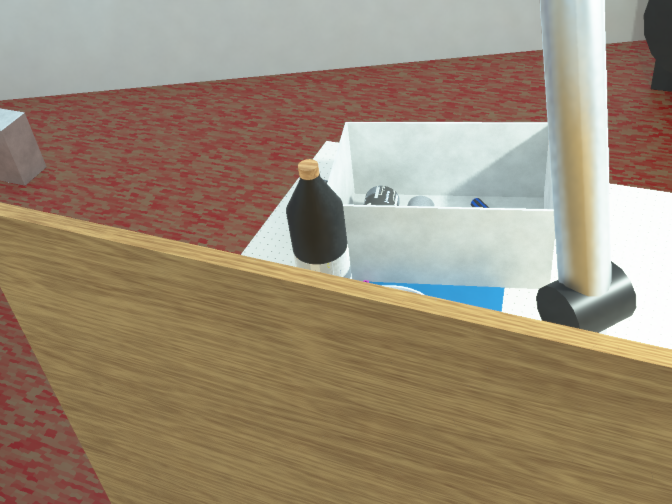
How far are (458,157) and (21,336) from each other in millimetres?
1878

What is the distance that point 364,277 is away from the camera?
1415mm

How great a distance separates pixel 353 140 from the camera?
153.5 cm

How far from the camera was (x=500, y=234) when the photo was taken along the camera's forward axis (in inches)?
51.17

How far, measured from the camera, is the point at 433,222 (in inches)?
51.45

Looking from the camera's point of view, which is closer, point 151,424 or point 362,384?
point 362,384

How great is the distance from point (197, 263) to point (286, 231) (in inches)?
30.37

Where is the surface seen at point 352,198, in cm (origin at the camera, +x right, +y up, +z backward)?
(3.3, 10.7, -159.4)

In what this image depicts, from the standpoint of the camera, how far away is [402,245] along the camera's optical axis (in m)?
1.351

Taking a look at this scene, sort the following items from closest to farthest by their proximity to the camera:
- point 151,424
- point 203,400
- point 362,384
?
point 362,384 → point 203,400 → point 151,424

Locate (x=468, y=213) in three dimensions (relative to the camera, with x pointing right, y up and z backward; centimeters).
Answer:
(21.3, 6.2, -128.3)

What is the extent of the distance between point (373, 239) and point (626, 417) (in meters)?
0.716

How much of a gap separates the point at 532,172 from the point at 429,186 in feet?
0.653

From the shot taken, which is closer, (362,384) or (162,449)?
(362,384)

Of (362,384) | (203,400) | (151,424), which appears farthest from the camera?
(151,424)

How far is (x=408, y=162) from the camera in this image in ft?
5.075

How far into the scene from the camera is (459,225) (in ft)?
4.271

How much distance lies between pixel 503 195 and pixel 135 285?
35.56 inches

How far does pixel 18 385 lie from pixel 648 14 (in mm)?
2354

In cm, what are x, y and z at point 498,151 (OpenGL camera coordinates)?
(30.5, 18.9, -149.6)

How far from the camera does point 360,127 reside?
1.513 metres

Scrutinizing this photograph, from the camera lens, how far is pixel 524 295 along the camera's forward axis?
4.448ft
